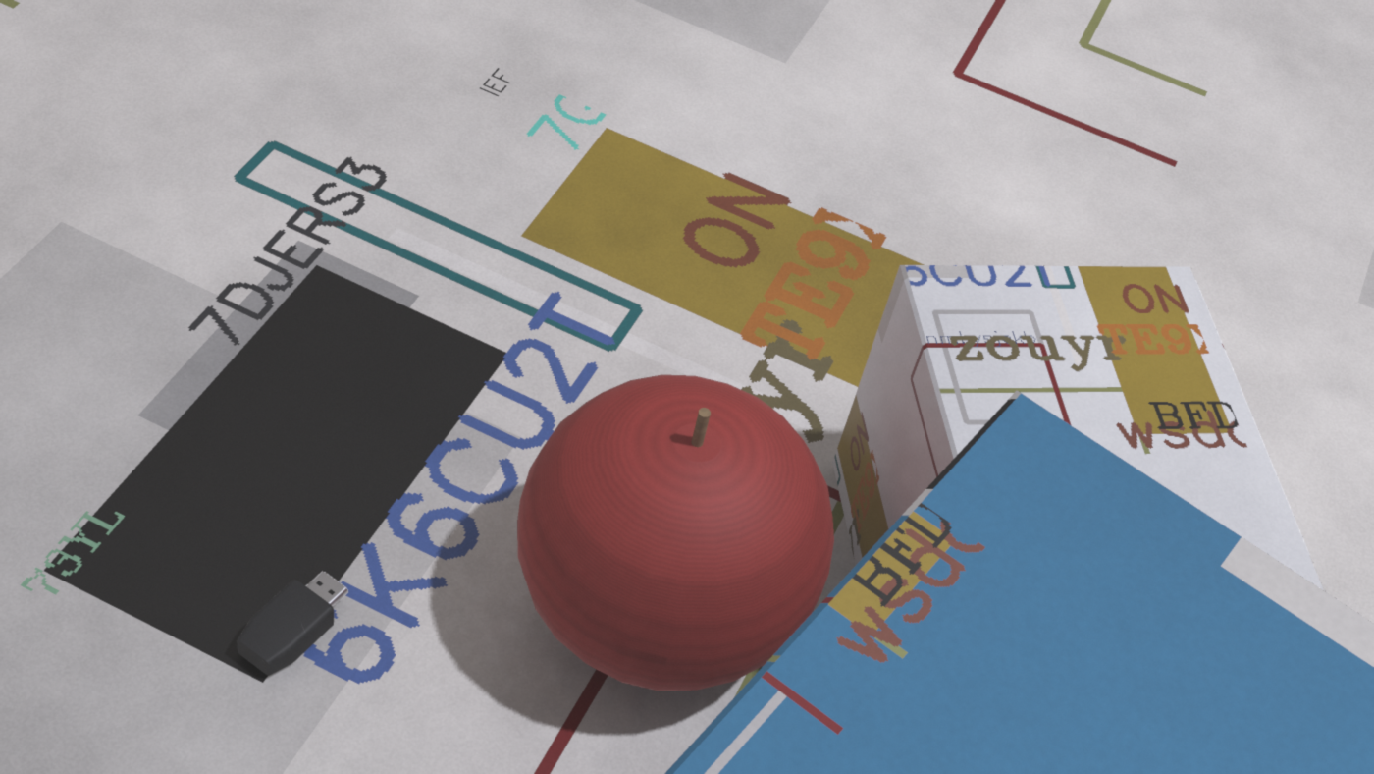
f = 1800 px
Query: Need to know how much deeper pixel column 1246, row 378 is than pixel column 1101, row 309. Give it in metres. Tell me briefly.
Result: 0.100 metres, approximately.
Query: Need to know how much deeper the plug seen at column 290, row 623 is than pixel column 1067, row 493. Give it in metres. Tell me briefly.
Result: 0.205 metres, approximately.
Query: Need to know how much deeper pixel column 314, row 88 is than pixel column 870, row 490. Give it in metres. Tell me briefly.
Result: 0.095 metres, approximately.
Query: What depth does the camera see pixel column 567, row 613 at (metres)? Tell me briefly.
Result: 0.383 metres from the camera.
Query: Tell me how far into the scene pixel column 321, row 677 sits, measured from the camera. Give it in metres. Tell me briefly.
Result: Roughly 0.406 metres.
